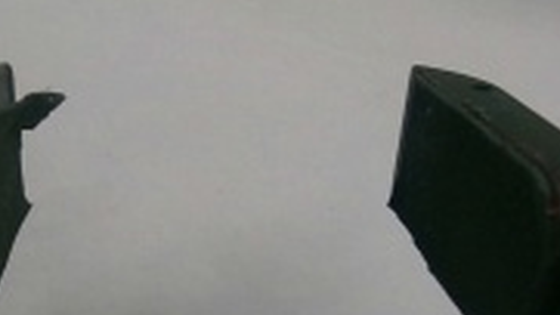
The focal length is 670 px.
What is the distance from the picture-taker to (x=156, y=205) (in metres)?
0.164

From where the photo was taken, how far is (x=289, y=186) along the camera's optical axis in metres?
0.179

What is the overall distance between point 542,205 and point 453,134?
21mm

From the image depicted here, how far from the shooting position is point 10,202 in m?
0.095

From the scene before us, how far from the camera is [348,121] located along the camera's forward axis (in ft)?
0.659

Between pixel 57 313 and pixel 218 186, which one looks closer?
pixel 57 313

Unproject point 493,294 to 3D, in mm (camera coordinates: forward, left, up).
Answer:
(92, -27, -18)

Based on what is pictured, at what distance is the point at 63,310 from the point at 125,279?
1.6cm

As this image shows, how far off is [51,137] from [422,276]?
100 mm

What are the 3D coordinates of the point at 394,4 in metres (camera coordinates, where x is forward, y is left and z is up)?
(0.247, -0.039, 0.054)

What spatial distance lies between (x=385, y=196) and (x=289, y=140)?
0.030 m

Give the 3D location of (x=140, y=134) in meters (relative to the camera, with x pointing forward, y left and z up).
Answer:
(0.178, 0.038, 0.006)

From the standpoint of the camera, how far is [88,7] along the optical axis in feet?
0.678

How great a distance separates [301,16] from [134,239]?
10.7 centimetres

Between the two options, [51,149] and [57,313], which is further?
[51,149]

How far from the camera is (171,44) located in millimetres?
204

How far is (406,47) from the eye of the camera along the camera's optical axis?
0.761 feet

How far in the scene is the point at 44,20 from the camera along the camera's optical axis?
197 mm

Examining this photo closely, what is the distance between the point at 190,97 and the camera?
191 mm
